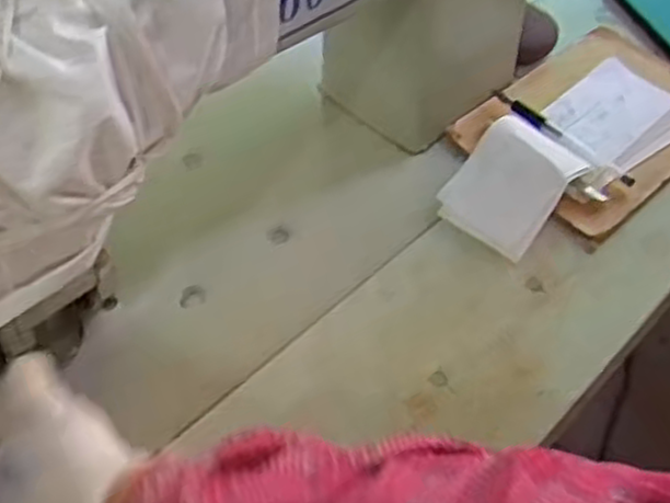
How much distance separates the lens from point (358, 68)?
598 mm

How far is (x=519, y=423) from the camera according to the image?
50.0 cm

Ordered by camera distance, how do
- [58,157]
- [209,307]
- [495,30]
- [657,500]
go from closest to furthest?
1. [657,500]
2. [58,157]
3. [209,307]
4. [495,30]

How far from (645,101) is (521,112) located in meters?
0.105

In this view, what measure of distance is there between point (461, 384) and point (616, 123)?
0.866 feet

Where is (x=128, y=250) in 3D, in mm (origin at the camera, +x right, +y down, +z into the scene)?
(-141, -2, 577)

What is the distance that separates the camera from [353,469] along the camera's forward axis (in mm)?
341

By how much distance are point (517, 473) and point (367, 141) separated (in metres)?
0.357

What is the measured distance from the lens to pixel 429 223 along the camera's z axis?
578mm

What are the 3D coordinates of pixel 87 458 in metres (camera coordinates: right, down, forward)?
(-0.109, 0.090, 0.381)

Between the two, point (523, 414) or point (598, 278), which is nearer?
point (523, 414)

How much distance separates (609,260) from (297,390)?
0.235 meters

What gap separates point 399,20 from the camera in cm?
54.8

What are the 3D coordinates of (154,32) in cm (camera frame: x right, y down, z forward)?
(-8.3, -10.2, 37.9)

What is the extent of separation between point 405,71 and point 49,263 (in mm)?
271

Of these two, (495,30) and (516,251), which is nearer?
(516,251)

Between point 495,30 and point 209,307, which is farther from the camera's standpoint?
point 495,30

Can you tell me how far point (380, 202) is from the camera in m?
0.586

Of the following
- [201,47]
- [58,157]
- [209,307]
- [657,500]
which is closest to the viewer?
[657,500]

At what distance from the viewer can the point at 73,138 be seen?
35.5 cm

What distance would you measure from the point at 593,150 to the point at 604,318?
0.461 ft

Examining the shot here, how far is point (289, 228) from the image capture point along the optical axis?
58.9 centimetres

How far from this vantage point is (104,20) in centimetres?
36.1
